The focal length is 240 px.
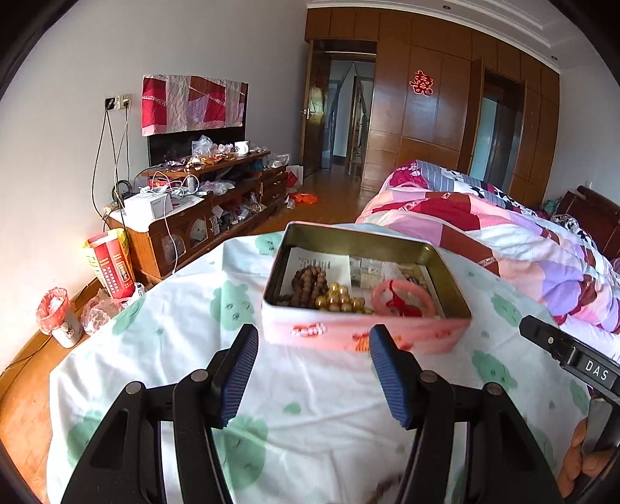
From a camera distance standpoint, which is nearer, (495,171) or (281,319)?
(281,319)

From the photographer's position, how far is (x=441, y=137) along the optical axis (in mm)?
2291

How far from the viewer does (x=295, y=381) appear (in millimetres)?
177

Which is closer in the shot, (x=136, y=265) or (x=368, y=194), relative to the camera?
(x=136, y=265)

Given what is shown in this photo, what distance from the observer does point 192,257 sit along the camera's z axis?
1175mm

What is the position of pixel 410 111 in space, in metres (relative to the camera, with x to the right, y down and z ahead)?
(1.206, -1.904, 2.269)

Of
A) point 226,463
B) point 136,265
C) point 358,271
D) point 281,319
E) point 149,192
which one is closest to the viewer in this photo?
point 226,463

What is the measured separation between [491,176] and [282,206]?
310.2 cm

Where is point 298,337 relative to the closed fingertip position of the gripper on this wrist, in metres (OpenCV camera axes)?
(-0.012, 0.026, 0.069)

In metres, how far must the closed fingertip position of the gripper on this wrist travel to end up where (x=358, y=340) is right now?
0.083

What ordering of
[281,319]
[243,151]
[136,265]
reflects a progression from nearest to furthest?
[281,319], [136,265], [243,151]

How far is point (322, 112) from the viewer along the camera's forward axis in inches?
123.31

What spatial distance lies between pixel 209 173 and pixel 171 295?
132.5 cm

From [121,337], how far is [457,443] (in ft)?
1.029

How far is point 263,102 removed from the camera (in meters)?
1.893

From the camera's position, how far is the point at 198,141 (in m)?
1.193

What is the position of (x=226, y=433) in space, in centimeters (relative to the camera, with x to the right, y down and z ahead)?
(-6.0, 11.6, 13.0)

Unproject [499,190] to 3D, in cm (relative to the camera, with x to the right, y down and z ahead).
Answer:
(152.7, -62.7, 142.3)

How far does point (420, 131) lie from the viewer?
2358 millimetres

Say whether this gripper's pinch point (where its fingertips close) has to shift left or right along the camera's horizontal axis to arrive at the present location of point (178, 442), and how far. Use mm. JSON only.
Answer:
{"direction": "left", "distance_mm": 35}

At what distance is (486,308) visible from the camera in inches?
10.18

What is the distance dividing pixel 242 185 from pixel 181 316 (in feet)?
4.735

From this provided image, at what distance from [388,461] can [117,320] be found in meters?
0.279

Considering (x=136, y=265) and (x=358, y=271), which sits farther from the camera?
(x=136, y=265)

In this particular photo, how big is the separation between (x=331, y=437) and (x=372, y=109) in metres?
3.216

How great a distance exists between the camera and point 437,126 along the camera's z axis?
223.3 centimetres

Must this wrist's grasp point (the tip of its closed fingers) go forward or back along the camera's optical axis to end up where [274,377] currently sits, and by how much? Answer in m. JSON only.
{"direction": "forward", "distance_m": 0.047}
